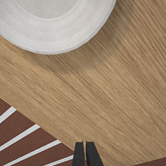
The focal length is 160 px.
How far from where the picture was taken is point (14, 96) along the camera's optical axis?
0.273m

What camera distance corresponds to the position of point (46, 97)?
0.263 metres

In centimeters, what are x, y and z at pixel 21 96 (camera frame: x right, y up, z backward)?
(-10.3, -2.4, -27.0)

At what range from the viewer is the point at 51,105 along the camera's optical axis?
27.2cm

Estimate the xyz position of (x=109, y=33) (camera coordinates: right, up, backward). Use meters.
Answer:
(0.028, 0.054, -0.193)

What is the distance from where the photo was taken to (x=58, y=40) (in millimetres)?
188

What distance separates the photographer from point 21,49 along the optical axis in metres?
0.221

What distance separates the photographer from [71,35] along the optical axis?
0.599 ft

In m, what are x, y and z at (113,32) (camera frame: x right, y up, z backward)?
(0.033, 0.055, -0.192)

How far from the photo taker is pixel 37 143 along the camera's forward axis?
0.344 meters

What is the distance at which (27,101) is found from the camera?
27.4cm

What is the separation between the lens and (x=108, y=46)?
7.92 inches
